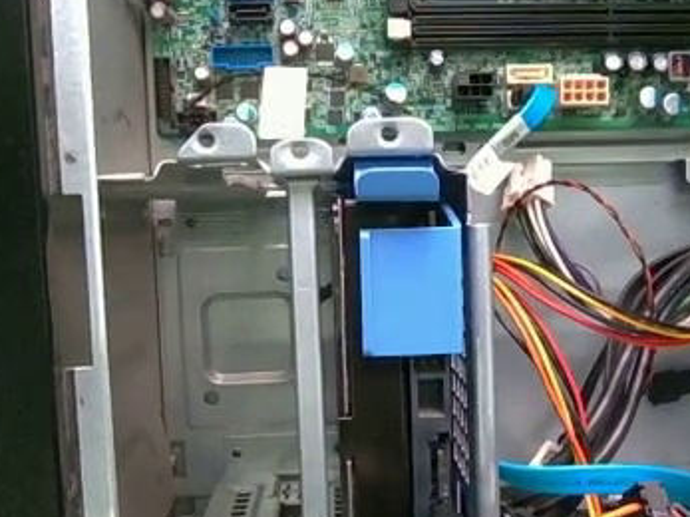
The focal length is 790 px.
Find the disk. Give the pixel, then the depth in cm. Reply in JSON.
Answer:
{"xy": [412, 287], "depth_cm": 16.0}

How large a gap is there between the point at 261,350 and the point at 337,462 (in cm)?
15.5

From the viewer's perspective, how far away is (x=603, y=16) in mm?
291

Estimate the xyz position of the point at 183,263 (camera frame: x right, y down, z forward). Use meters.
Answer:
(-0.063, 0.002, 0.315)

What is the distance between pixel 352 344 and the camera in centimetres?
16.5

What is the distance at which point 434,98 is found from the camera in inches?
11.69

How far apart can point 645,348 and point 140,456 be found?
174mm

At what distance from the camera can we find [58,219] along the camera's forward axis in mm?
149

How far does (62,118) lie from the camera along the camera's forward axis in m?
0.148

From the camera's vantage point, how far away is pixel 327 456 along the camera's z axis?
0.166m

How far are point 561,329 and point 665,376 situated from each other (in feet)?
0.162

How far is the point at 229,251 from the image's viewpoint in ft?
1.033

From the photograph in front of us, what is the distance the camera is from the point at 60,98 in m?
0.148

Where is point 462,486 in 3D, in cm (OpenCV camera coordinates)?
(2.6, 4.9, 16.9)

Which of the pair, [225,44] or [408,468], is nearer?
[408,468]

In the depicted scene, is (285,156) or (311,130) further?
(311,130)

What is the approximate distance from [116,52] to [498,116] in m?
0.138

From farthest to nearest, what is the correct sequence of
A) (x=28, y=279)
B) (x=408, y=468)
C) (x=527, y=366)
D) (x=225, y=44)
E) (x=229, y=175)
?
(x=527, y=366) → (x=225, y=44) → (x=229, y=175) → (x=408, y=468) → (x=28, y=279)
